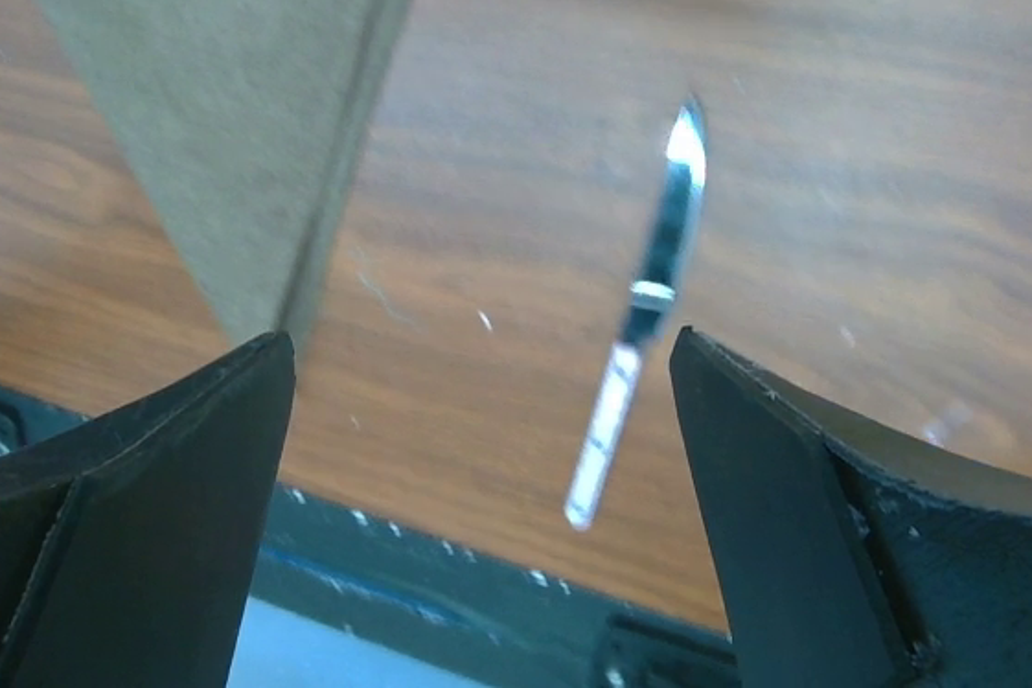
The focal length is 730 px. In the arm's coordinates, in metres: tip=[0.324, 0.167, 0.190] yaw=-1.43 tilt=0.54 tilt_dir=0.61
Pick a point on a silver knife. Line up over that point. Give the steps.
Silver knife: at (653, 287)
Going straight down, the gripper lands at: (597, 142)
Offset right in the picture ~ 0.029 m
Offset up in the picture ~ -0.066 m
Picture right, in the arm's axes = (cos(yaw), sin(yaw)) = (cos(-1.43), sin(-1.43)) = (0.140, -0.990)
Picture up, in the arm's axes = (-sin(yaw), cos(yaw)) = (0.990, 0.140)
Move = offset right * picture right + offset up * picture up = 0.029 * (0.140, -0.990) + (-0.066) * (0.990, 0.140) = (-0.061, -0.038) m
Goal = tip + move = (0.324, 0.167) + (-0.061, -0.038) = (0.263, 0.129) m
Length of the move = sqrt((-0.061)**2 + (-0.038)**2) = 0.072 m
Lined up before the move (within 0.02 m)? 0.072 >= 0.02, so no
